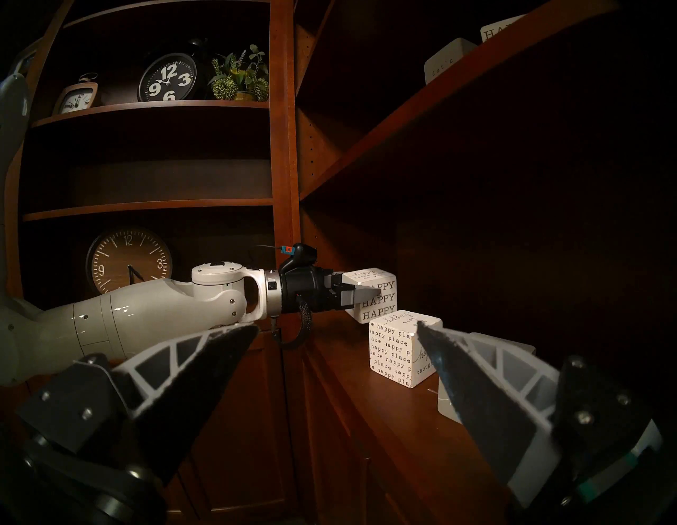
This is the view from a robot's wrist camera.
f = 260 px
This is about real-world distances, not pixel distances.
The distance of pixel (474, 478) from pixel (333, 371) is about 23.2cm.
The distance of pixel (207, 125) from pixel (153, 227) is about 36.8cm.
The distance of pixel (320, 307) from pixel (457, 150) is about 28.6cm.
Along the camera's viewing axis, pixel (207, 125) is 70.0cm out.
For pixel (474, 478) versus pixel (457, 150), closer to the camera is pixel (474, 478).
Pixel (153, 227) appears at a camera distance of 77.4cm.
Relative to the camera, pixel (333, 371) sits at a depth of 37.3cm.
